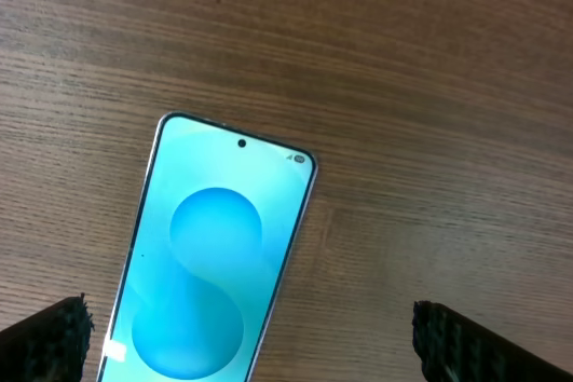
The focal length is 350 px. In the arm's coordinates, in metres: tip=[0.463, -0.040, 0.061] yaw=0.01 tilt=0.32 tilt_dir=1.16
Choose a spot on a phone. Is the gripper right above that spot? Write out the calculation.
Phone: at (228, 185)
Where the gripper would land: (236, 245)
Gap right in the picture ≈ -0.004 m
Gap up in the picture ≈ 0.028 m
Picture right, in the arm's axes = (cos(yaw), sin(yaw)) = (cos(0.01), sin(0.01)) = (1.000, 0.010)
Picture up, in the arm's axes = (-sin(yaw), cos(yaw)) = (-0.010, 1.000)
Move = gap right × picture right + gap up × picture up = -0.004 × (1.000, 0.010) + 0.028 × (-0.010, 1.000) = (-0.004, 0.028) m
Target = tip + move = (0.463, -0.040) + (-0.004, 0.028) = (0.459, -0.012) m
Distance to move = √((-0.004)² + 0.028²) = 0.028 m
Lined up (within 0.02 m)? 0.028 ≥ 0.02, so no
